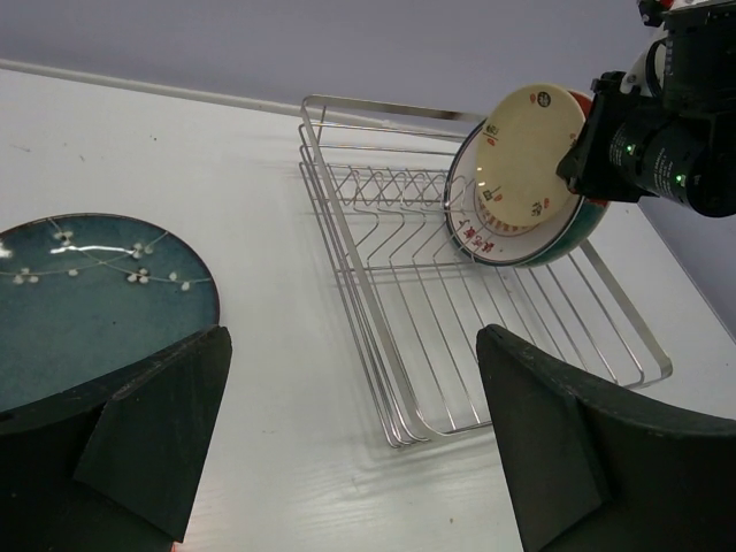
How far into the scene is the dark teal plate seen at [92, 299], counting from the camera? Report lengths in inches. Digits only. 15.5
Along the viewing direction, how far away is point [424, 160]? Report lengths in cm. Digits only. 70.3
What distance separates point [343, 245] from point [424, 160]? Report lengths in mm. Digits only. 249
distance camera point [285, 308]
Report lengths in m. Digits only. 0.464
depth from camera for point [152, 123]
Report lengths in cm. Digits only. 54.9
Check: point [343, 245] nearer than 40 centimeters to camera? no
